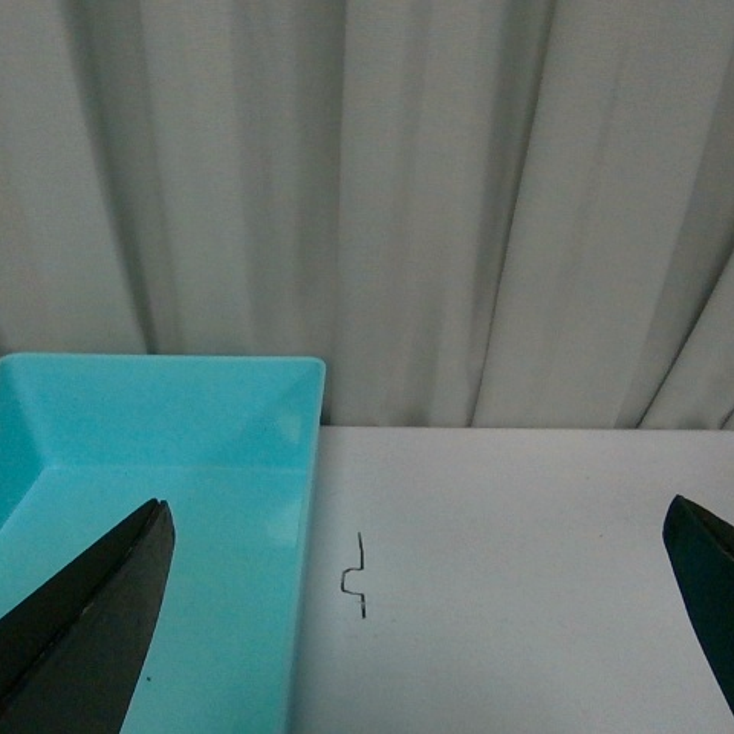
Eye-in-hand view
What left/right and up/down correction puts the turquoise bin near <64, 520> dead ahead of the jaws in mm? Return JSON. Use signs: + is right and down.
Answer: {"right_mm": -220, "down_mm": 244}
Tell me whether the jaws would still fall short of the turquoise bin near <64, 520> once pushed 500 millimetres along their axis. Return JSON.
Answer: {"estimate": false}
